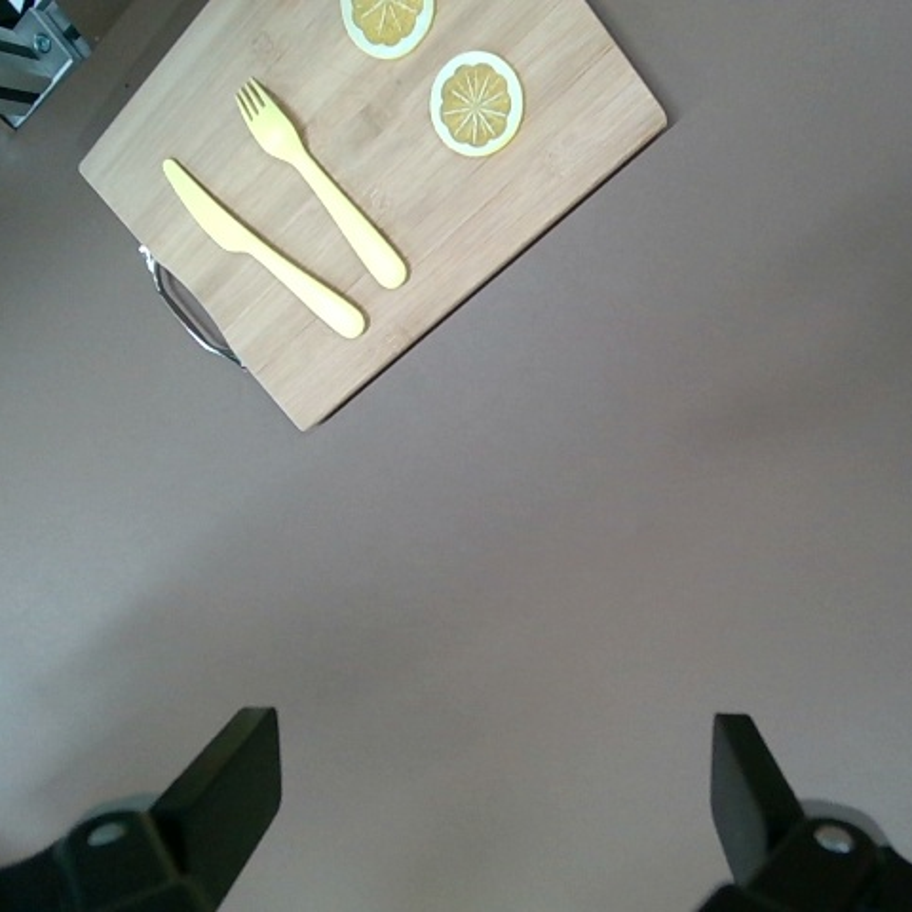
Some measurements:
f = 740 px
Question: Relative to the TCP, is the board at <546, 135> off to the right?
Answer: Yes.

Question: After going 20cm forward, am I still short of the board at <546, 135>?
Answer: Yes.

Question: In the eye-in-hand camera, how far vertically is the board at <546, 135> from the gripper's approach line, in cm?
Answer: Up 22.3cm.

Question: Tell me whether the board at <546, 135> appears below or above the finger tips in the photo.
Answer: Above.

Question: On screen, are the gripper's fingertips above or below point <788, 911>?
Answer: Above.

